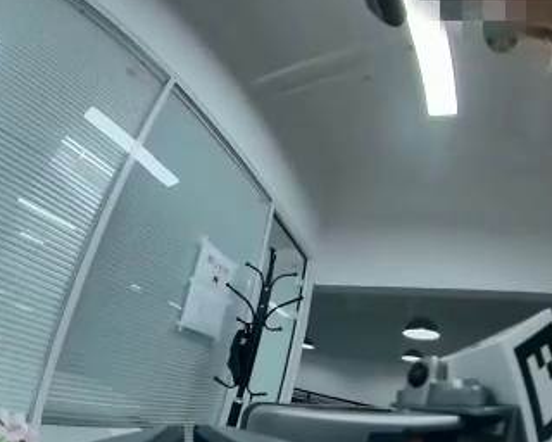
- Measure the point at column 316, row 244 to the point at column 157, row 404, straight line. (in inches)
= 88.6
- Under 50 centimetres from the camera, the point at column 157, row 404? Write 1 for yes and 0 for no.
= 0
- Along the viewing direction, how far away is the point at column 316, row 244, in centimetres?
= 283.3
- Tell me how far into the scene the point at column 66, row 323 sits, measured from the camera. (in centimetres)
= 57.7
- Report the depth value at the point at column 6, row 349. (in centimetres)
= 40.0
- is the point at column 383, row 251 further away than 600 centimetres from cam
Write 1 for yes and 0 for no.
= 0
